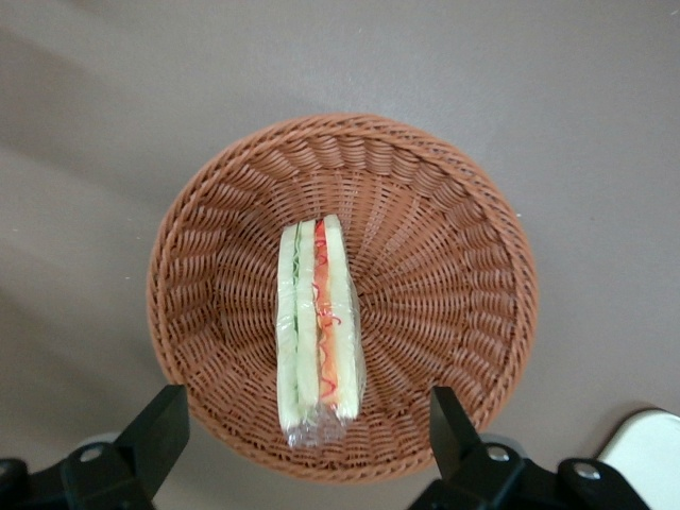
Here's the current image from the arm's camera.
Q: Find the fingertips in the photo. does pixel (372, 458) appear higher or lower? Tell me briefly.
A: Pixel (372, 458) is lower in the photo.
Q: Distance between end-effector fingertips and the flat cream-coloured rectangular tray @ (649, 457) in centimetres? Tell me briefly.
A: Distance is 39.9cm.
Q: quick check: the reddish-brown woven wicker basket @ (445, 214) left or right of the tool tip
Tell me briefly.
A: Right, I think.
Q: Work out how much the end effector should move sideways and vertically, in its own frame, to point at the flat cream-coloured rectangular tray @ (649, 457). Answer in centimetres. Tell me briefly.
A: The gripper should go 30.3cm right and 16.9cm down.
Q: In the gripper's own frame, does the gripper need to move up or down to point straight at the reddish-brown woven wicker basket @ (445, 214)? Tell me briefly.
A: It's up.
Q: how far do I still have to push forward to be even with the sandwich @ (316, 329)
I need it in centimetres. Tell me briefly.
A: 10.5cm more.
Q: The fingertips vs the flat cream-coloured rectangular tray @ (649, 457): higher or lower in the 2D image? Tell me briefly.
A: In the 2D image, the fingertips appear higher than the flat cream-coloured rectangular tray @ (649, 457).
